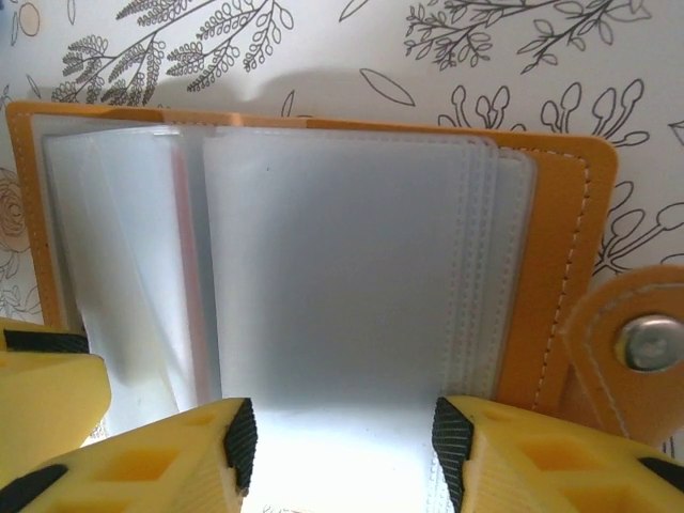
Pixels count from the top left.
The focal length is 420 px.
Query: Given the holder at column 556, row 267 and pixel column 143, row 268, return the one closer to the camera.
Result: the holder at column 556, row 267
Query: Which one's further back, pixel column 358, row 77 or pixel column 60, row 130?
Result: pixel column 60, row 130
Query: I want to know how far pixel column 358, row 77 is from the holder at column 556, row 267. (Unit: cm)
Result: 5.6 cm
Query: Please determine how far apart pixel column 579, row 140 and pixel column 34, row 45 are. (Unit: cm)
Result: 15.2 cm
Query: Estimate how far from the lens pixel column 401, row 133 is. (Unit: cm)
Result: 7.9 cm
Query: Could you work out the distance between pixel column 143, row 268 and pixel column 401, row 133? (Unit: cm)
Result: 7.5 cm
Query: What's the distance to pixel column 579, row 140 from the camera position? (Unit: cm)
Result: 7.1 cm
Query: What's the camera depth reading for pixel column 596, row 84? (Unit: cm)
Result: 7.3 cm
